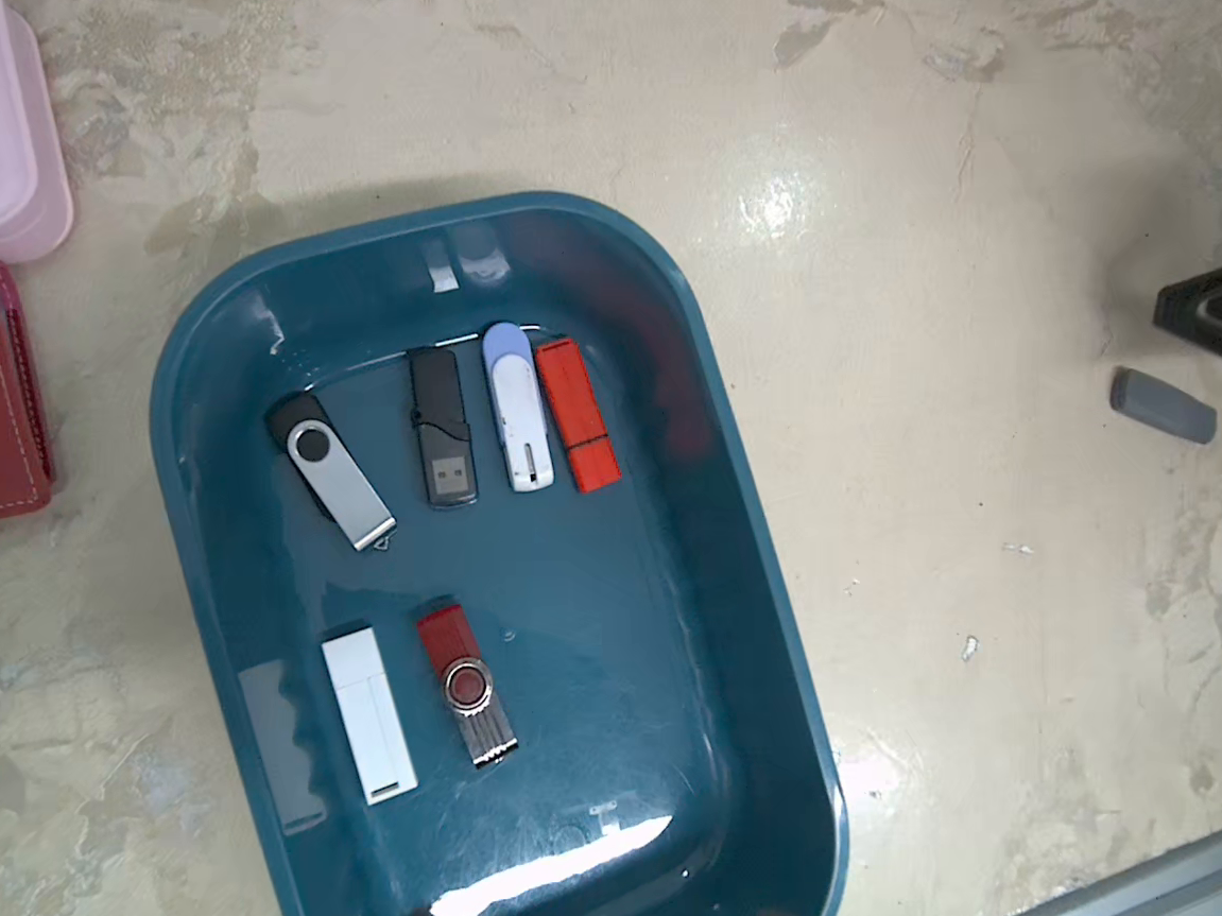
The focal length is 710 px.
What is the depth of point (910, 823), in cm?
30.0
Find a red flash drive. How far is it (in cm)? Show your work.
Location: (561, 366)
Edges: (552, 342), (601, 487)
Apparent size = √((601 - 552)² + (487 - 342)²) = 153 px
True size ≈ 5.5 cm
Distance from the camera = focal length · true size / apparent size = 710 · 5.5 / 153 = 25.5 cm
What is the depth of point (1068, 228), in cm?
33.9
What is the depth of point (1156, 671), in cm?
33.3
